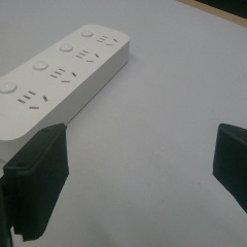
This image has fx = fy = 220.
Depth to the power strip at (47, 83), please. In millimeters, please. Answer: approximately 205mm
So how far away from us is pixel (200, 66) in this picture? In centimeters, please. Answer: approximately 31.1cm
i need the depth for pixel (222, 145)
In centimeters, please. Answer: approximately 9.2cm
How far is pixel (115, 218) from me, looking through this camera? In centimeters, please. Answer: approximately 15.9cm
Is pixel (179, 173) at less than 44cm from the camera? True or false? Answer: true
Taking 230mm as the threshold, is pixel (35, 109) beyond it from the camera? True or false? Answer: false
